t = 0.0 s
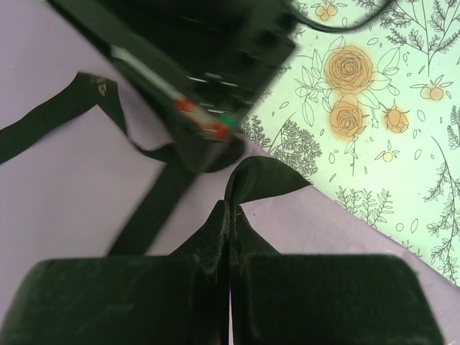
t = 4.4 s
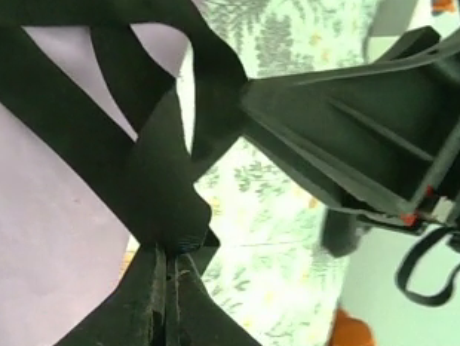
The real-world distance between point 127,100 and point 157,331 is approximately 16.4 cm.
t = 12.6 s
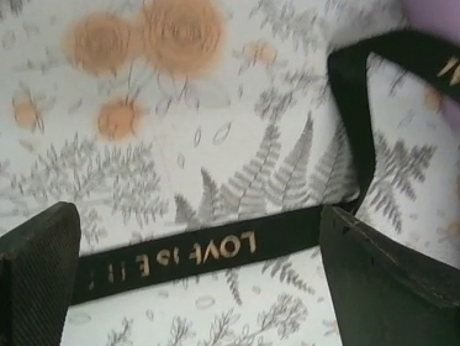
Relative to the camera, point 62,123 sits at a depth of 23.7 cm.
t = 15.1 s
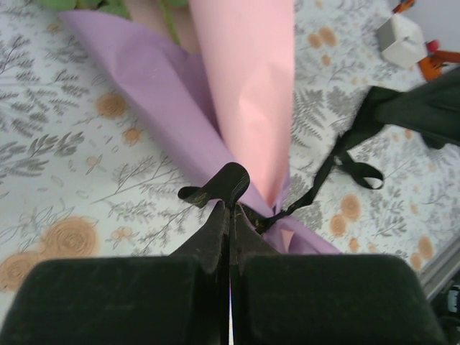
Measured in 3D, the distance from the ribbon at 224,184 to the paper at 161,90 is 16.3 cm.
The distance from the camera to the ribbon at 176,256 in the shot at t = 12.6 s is 26.0 cm.
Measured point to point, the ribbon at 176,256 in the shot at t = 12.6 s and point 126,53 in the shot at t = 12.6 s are 10.9 cm apart.
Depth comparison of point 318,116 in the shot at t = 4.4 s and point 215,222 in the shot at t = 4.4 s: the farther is point 215,222 in the shot at t = 4.4 s.
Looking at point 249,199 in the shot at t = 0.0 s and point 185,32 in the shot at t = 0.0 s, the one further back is point 249,199 in the shot at t = 0.0 s.
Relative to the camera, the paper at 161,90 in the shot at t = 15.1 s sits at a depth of 26.6 cm.
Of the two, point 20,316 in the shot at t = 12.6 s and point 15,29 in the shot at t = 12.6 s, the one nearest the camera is point 20,316 in the shot at t = 12.6 s.
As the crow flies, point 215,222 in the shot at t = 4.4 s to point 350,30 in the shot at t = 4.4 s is 25.8 cm.
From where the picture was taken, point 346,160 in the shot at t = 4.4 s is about 23.9 cm away.
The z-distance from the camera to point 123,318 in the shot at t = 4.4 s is 9.3 cm.
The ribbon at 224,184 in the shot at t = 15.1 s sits 14.0 cm from the camera.
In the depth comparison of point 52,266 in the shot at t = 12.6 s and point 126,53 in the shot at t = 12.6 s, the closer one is point 52,266 in the shot at t = 12.6 s.
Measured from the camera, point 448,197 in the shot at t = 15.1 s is 54.5 cm away.
